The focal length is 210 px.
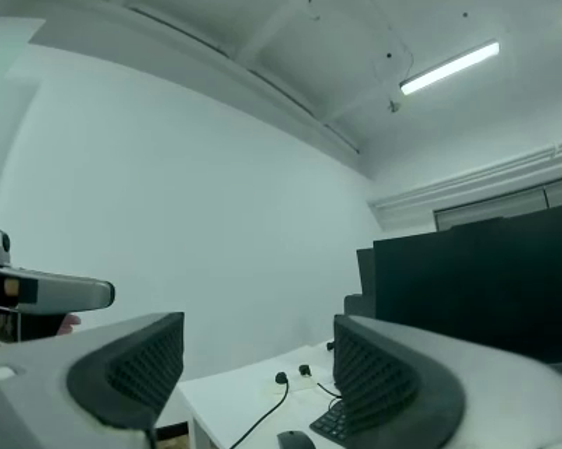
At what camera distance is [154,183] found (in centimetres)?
111.4

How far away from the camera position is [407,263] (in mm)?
501

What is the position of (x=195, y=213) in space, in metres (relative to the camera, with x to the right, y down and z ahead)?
(-0.550, -0.069, 1.279)

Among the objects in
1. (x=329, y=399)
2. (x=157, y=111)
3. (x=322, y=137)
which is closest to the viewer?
(x=329, y=399)

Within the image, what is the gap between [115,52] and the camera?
1158 mm

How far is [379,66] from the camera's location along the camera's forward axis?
2.221 meters

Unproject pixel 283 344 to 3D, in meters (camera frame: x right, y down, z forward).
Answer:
(0.034, 0.966, 1.588)

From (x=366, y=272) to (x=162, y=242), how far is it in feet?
3.547

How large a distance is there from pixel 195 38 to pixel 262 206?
2.021 meters

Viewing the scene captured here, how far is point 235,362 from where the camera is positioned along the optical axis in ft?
4.189

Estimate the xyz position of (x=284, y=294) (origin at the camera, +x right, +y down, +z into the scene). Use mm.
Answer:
(35, 571, 1694)

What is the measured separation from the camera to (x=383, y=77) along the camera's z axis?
2.281 meters

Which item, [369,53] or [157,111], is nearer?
[157,111]

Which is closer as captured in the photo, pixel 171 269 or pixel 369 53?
pixel 171 269

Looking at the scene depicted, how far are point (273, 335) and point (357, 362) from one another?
1671 mm

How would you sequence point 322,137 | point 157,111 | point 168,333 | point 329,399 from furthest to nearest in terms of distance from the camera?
point 322,137 → point 157,111 → point 329,399 → point 168,333

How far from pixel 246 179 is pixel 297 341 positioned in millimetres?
1424

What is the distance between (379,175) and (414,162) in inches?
24.56

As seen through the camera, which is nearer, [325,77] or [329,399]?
[329,399]

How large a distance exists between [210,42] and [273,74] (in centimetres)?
90.3

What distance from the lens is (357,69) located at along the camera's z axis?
2306 mm

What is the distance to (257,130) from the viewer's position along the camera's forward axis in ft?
6.052

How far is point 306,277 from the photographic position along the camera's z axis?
1.925m
